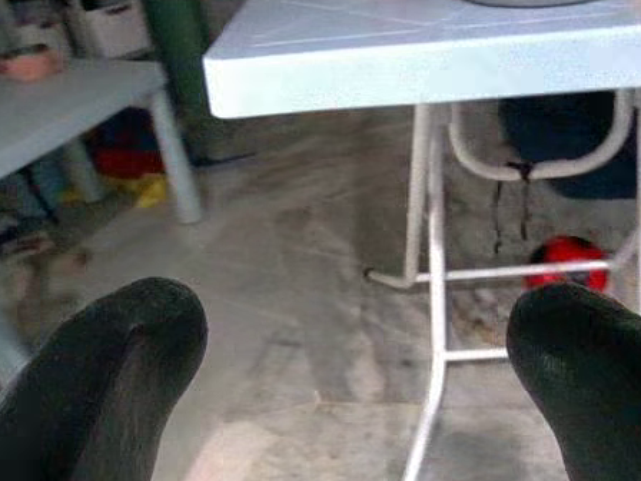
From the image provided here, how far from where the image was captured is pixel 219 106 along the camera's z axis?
17.19 inches

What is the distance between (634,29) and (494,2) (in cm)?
10.8

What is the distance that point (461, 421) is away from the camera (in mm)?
1000

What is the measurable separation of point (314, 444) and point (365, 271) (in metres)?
0.461

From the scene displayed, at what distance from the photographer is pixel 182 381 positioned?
97 millimetres

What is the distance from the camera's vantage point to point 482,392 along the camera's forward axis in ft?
3.427

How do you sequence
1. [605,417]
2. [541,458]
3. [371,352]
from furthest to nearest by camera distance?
[371,352] > [541,458] > [605,417]

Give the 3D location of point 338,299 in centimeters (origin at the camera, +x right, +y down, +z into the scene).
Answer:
(4.0, 13.2, 129.6)

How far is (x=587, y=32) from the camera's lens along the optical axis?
1.296ft

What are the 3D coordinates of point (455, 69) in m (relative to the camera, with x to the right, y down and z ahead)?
(0.093, -0.117, 0.410)

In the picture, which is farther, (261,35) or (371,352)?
(371,352)

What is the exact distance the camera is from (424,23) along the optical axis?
0.448 meters

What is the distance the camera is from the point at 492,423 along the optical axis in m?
0.991

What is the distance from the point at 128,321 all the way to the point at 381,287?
4.105 feet

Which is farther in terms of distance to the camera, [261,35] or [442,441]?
[442,441]

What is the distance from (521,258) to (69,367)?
139.0 centimetres

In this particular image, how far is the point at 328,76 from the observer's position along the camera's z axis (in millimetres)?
421

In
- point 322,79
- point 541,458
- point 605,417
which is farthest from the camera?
point 541,458

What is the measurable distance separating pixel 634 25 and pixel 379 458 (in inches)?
30.25

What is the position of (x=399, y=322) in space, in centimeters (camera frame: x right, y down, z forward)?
(16.6, 17.3, 121.9)

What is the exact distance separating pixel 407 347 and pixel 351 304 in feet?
0.582

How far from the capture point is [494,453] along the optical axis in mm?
944

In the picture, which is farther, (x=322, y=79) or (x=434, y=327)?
(x=434, y=327)
